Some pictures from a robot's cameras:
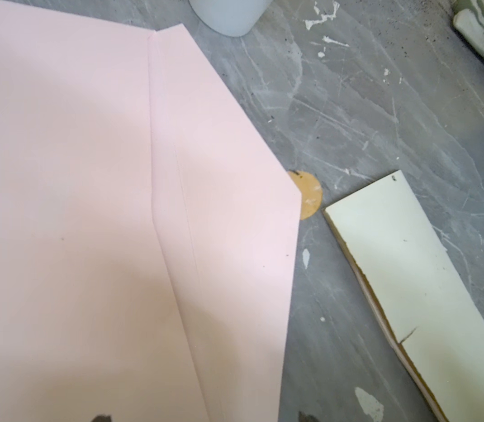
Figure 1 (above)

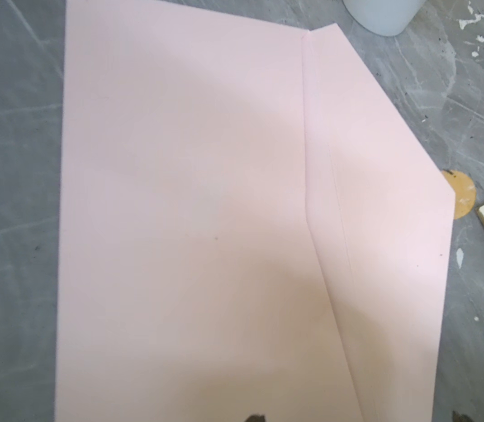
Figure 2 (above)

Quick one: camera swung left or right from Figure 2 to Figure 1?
Right.
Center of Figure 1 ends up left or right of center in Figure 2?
Right.
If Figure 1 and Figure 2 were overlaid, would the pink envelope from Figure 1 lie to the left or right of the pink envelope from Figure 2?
Left.
